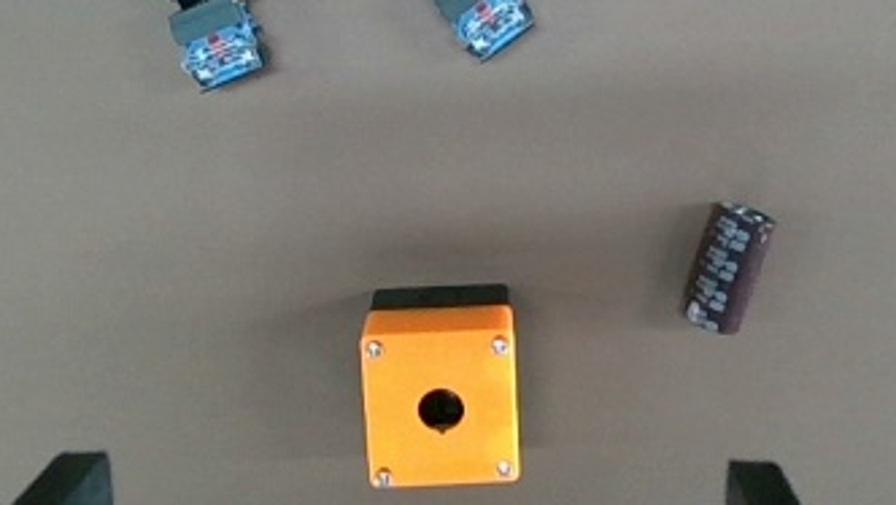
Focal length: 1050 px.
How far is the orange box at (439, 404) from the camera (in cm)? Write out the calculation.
Real size: about 9.7 cm
Opposite edges: (435, 287), (443, 484)
Size in pixels = sqrt((443 - 435)^2 + (484 - 287)^2) = 197 px
Depth = focal length * real size / size in pixels = 1050 * 9.7 / 197 = 51.7 cm
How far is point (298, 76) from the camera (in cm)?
52.4
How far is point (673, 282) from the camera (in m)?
0.550
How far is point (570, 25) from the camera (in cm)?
52.3
